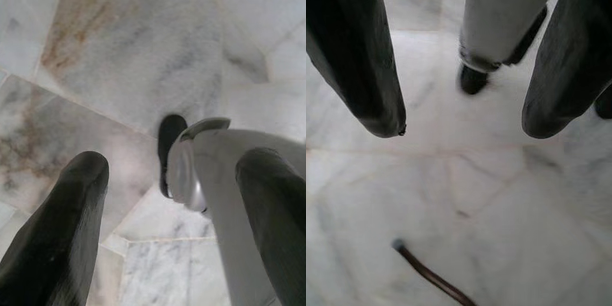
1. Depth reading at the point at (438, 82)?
67.2 cm
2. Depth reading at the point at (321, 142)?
70.0 cm
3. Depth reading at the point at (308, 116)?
70.1 cm
